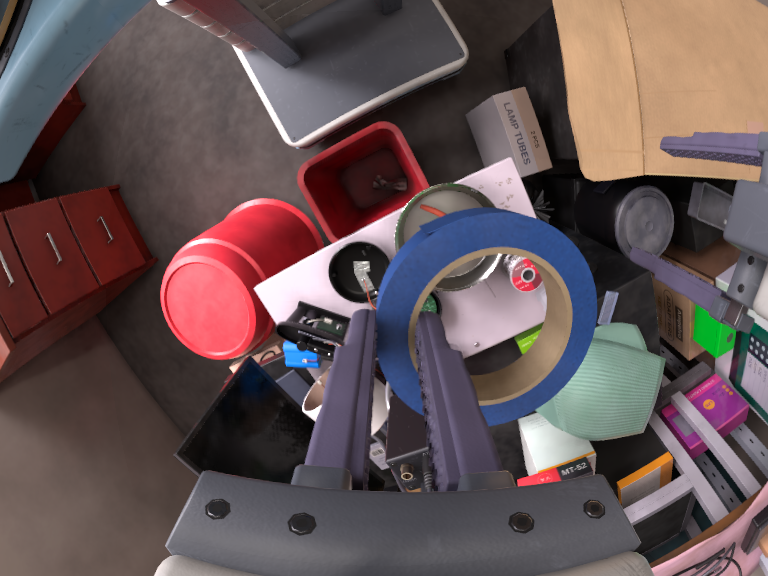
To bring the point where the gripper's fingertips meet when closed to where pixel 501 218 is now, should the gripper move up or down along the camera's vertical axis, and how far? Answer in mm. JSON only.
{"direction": "up", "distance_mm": 48}

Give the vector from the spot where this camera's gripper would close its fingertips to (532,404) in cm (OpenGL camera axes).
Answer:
(7.4, -4.4, -0.4)

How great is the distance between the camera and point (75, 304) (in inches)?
31.39

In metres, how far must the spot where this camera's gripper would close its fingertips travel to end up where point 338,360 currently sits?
0.053

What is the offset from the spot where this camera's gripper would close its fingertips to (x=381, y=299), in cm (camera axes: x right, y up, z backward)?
(-0.7, 1.3, 1.4)

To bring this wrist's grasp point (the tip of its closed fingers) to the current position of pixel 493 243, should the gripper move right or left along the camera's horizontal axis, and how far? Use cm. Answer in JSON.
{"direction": "right", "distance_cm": 4.1}

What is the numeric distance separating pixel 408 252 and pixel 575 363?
0.349 feet

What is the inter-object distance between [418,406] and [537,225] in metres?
0.104

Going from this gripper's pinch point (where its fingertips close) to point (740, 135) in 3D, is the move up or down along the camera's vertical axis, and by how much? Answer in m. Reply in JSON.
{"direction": "up", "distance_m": 0.107}

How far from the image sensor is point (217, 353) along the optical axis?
0.834 meters

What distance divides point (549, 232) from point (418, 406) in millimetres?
105

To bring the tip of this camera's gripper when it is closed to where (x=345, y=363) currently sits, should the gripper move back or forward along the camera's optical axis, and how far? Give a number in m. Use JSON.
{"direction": "back", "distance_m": 0.050}

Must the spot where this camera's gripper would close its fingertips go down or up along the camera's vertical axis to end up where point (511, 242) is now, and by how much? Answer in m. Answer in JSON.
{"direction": "up", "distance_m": 0.038}

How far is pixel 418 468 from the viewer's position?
238mm

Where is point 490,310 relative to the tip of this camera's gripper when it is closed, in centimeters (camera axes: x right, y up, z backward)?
(16.2, -1.7, -37.3)

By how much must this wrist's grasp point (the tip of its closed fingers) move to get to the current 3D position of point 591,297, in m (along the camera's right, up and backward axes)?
(0.096, 0.014, 0.014)

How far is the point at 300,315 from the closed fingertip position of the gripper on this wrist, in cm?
38.9

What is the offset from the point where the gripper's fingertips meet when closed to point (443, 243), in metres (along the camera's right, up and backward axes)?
(0.019, 0.037, 0.022)

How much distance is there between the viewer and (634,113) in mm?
380

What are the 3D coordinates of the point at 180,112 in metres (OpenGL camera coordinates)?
(-0.748, 0.645, -1.041)
